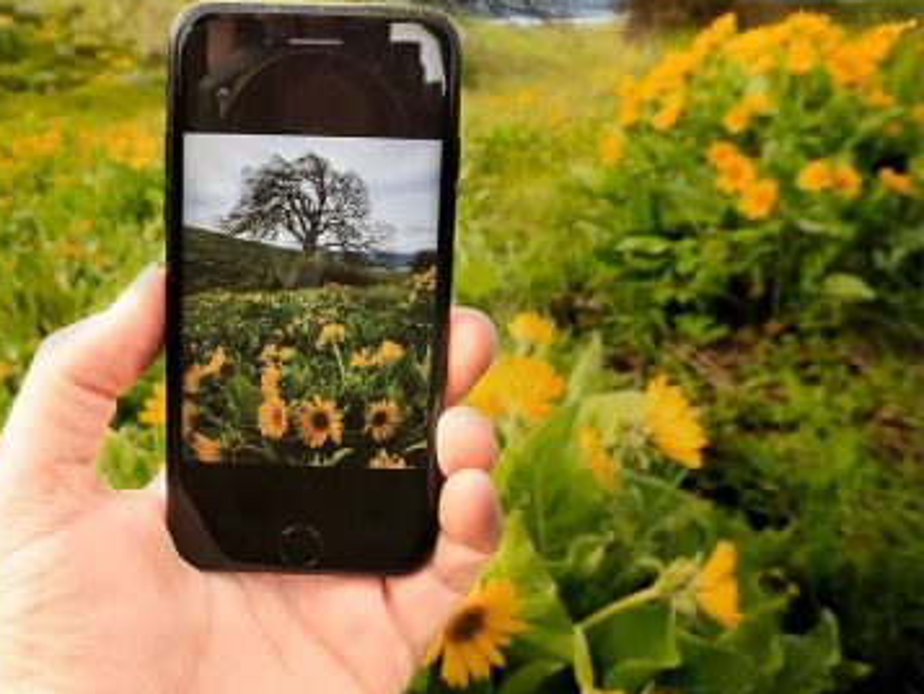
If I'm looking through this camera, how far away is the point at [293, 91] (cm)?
34.7 centimetres
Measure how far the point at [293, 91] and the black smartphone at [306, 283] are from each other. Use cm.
4.5 centimetres
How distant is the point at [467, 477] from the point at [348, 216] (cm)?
6.6 centimetres
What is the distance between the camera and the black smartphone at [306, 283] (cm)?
35.1 centimetres
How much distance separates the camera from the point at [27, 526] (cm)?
34.6 centimetres
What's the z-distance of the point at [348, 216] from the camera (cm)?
34.7 centimetres
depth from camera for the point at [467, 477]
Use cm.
32.7 centimetres
